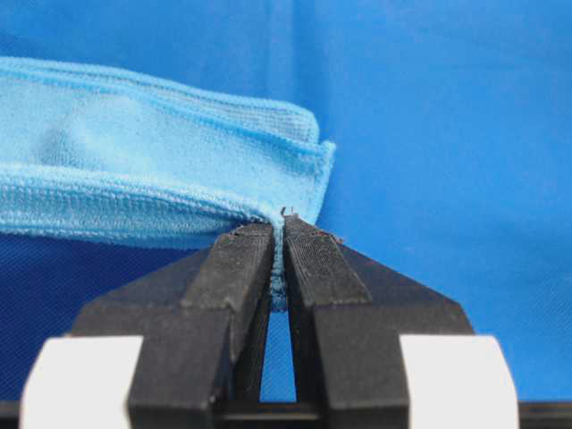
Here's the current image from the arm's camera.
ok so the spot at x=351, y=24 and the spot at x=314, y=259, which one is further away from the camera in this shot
the spot at x=351, y=24
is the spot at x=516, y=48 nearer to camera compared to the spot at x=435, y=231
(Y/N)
N
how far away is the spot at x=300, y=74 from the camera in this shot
23.6 cm
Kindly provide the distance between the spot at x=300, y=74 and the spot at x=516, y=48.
10.3 cm
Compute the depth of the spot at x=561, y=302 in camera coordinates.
21.3 cm
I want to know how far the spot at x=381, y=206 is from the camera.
21.6 cm
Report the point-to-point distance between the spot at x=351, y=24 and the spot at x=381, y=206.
8.7 cm
